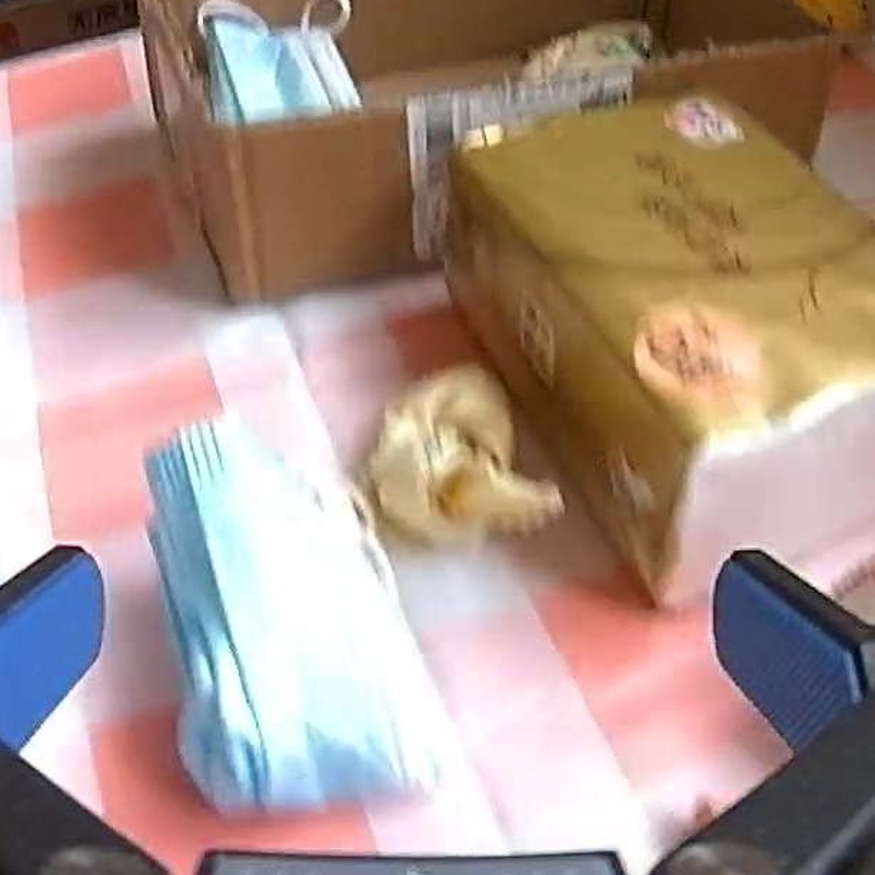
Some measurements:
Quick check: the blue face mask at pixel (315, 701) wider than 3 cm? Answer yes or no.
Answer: Yes
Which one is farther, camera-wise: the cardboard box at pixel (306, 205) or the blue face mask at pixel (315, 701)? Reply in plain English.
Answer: Of the pair the cardboard box at pixel (306, 205) and the blue face mask at pixel (315, 701), the one farther out is the cardboard box.
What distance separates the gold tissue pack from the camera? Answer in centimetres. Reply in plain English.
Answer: The gold tissue pack lies at roughly 22.7 cm from the camera.
